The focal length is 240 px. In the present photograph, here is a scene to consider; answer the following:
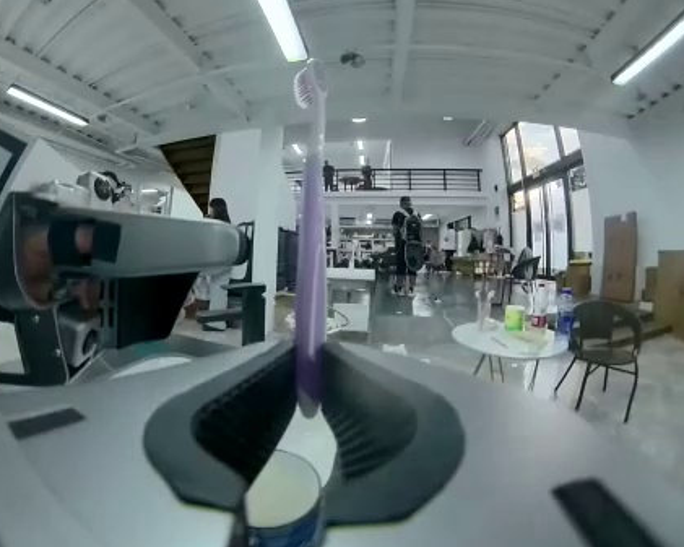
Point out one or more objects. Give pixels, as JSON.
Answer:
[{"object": "white cup", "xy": [280, 505]}]

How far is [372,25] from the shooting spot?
4.485 ft

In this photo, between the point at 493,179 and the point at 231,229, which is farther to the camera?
the point at 493,179

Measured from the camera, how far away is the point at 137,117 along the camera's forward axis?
225.6cm

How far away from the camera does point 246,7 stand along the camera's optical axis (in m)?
1.089

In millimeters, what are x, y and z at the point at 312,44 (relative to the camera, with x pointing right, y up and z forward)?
(-221, 2011, 1586)

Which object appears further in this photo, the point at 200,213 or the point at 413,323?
the point at 200,213

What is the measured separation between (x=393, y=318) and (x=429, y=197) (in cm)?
346.1

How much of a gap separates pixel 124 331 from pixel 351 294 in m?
2.502

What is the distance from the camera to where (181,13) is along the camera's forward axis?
99.2 centimetres

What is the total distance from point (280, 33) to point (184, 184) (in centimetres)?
357.1

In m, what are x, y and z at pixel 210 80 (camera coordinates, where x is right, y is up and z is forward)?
(-1.289, 1.868, 1.736)

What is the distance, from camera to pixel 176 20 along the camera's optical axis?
1041 mm

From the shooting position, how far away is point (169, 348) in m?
0.559

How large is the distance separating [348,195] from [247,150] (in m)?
2.683

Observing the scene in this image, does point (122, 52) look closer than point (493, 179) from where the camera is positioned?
Yes

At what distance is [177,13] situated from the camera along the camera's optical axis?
98.1cm

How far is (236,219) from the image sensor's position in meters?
2.922
